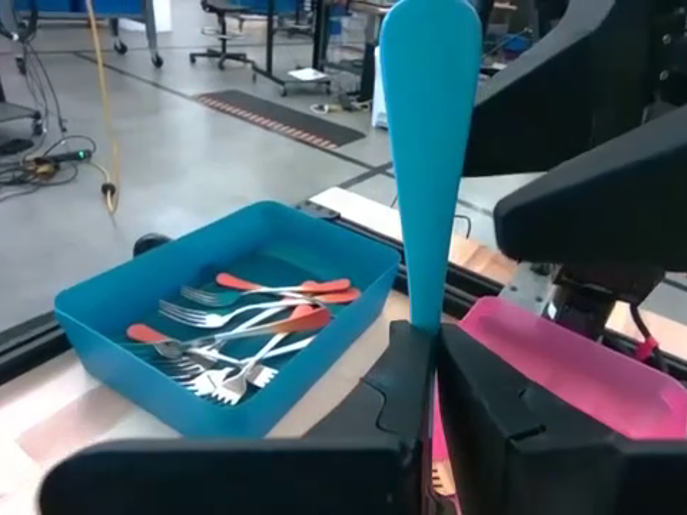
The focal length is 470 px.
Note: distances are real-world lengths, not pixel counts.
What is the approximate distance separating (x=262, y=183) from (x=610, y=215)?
2.790 meters

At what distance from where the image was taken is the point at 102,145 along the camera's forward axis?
9.639 feet

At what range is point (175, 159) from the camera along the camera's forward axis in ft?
9.611

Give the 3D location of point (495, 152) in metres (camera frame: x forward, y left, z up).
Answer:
(0.117, -0.040, 0.027)

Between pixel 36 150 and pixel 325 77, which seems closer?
pixel 36 150

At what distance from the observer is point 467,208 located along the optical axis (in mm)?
2671

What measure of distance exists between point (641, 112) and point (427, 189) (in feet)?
0.297

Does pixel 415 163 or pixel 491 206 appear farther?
pixel 491 206

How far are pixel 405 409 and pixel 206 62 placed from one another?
5.526 metres

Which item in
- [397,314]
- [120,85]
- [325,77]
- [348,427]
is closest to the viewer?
[348,427]

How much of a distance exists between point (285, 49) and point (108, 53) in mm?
1734

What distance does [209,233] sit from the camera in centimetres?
49.2

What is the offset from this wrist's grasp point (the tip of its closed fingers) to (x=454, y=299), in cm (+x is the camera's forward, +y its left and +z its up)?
(39.9, -10.3, -2.7)

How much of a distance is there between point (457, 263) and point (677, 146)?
0.501 metres

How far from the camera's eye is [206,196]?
2.567 metres

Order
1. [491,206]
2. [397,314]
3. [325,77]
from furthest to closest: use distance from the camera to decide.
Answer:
[325,77] > [491,206] > [397,314]

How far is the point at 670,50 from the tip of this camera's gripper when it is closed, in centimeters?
10.4

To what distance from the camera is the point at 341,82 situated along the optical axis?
4.620m

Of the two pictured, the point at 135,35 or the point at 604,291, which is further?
the point at 135,35

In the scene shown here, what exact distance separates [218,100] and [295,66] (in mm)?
1235

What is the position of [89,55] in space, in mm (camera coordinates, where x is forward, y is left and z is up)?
(4451, 2294, 1841)

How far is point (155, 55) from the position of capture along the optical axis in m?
4.637

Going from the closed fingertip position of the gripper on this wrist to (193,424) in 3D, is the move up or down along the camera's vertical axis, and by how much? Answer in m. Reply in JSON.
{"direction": "down", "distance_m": 0.095}

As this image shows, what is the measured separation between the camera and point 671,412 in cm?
34.6

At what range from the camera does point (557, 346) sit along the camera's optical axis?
0.410 metres

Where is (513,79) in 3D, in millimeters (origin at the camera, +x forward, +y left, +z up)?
(112, -42, 44)

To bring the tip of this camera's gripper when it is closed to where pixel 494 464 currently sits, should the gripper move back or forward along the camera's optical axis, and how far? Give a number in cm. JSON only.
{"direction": "back", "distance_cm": 4.6}
